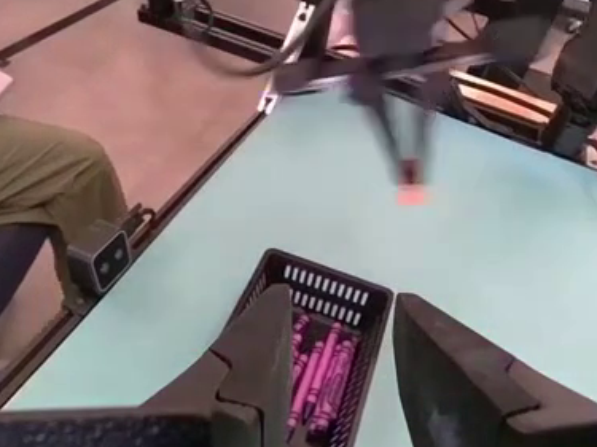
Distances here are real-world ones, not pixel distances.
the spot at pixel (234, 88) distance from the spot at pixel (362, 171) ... 1747 millimeters.
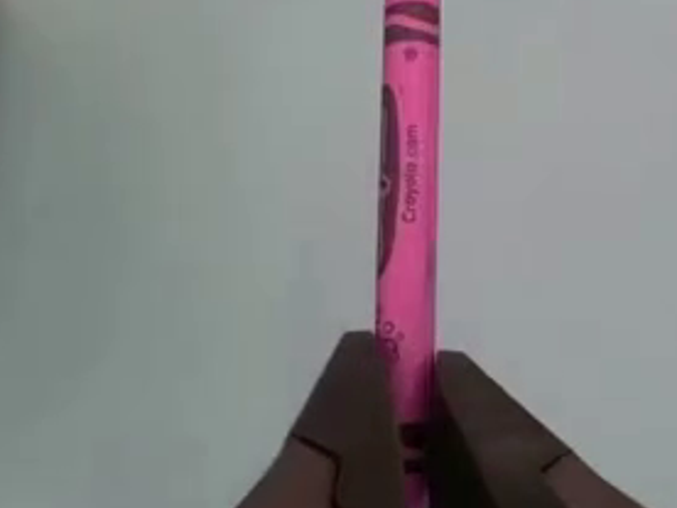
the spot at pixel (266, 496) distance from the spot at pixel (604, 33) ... 201 millimeters.
